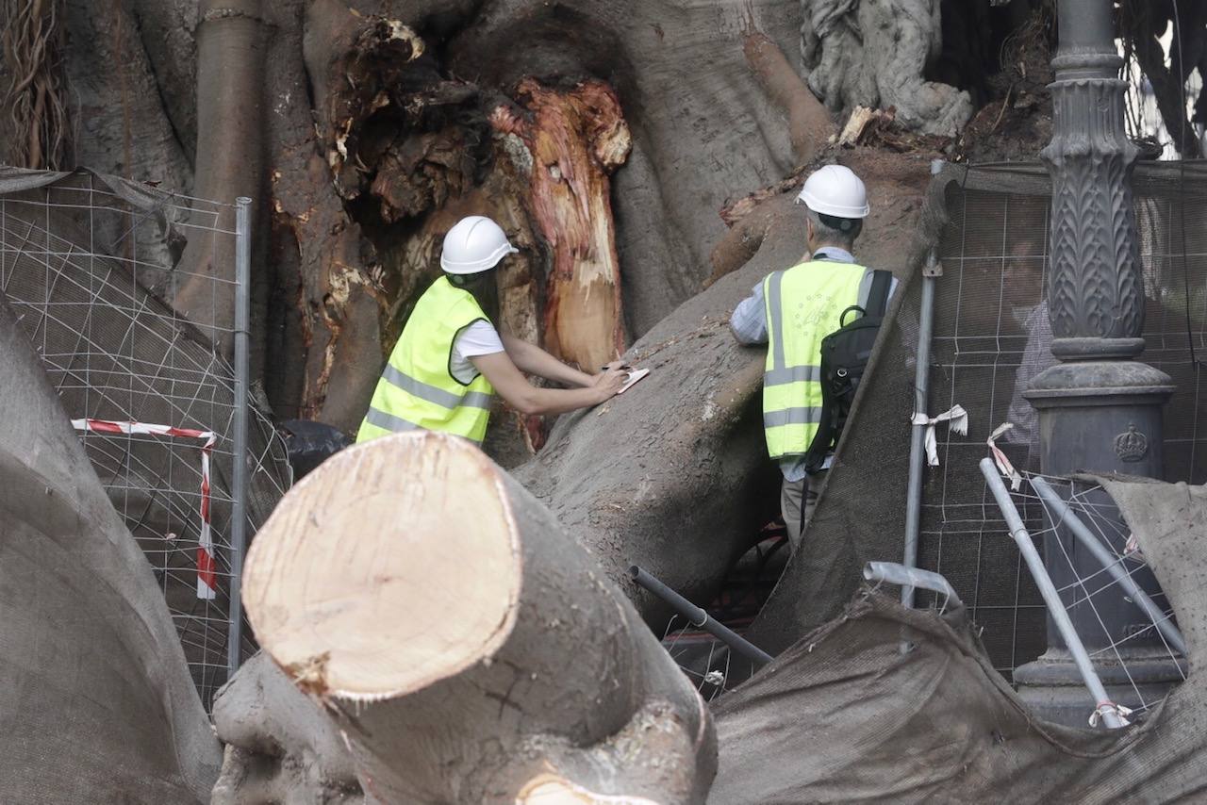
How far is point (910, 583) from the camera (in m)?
9.06
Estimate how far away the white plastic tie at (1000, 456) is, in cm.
1143.0
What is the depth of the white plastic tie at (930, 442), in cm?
1207.8
